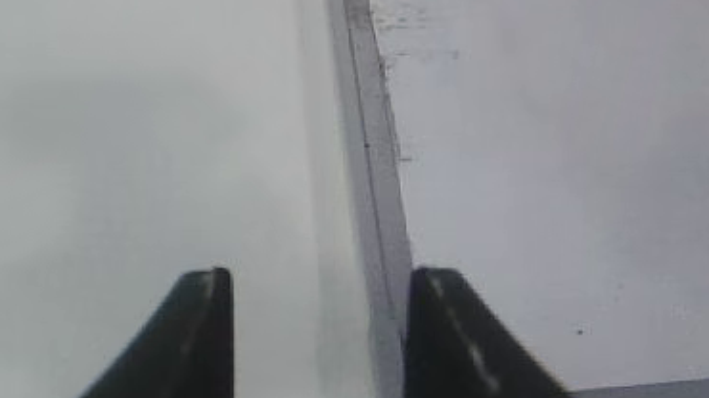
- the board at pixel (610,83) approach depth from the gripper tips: 10.1 inches
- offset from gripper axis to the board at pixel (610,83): right by 4.7 inches / down by 2.5 inches
